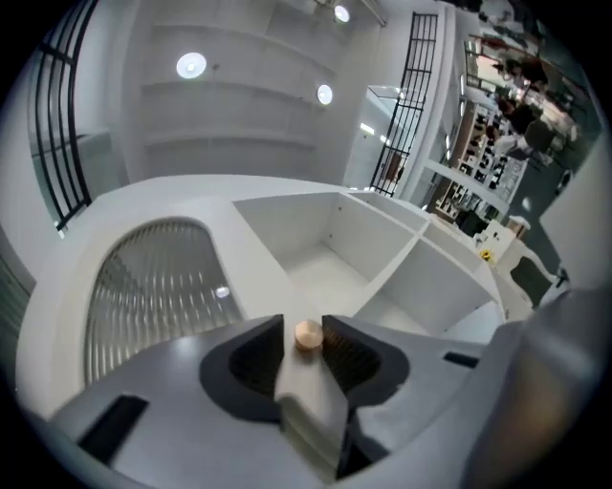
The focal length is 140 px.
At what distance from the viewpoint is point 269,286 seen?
0.140 metres

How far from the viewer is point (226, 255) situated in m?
0.159

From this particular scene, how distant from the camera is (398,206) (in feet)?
2.017

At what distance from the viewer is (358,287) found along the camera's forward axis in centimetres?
49.1

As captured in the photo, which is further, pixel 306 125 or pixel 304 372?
pixel 306 125

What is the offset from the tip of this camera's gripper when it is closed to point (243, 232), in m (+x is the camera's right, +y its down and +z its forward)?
(-0.100, -0.071, 0.093)

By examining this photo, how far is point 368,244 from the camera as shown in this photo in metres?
0.493

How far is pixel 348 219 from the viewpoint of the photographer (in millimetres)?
530

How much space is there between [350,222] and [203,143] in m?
4.428

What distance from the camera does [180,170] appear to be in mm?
2797

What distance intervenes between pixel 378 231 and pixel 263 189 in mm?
1024

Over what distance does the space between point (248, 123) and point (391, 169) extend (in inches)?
179.68

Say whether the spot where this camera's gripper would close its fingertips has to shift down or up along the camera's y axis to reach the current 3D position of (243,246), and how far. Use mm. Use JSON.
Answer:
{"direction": "up", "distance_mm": 50}

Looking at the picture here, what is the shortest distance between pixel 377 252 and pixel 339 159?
542.8 centimetres

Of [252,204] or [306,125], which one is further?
[306,125]

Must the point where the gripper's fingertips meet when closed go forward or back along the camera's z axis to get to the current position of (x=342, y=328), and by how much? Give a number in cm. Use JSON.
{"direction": "back", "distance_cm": 2.4}

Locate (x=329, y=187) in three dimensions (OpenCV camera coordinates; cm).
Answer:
(27.6, -66.4, 160.0)

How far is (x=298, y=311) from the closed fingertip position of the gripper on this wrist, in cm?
2.9

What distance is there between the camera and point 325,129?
13.572 feet

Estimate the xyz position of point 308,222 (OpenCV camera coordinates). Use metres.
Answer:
(0.010, -0.081, 0.511)

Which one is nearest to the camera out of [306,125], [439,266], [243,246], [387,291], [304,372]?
[304,372]

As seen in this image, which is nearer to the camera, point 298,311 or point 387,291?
point 298,311

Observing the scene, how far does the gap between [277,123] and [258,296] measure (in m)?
5.178

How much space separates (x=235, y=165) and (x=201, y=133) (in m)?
1.328

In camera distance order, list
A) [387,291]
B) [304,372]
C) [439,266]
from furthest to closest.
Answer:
1. [387,291]
2. [439,266]
3. [304,372]

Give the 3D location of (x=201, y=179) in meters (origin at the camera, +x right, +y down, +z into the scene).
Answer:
(-1.086, -0.684, 1.233)

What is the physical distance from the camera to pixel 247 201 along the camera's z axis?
0.323 m
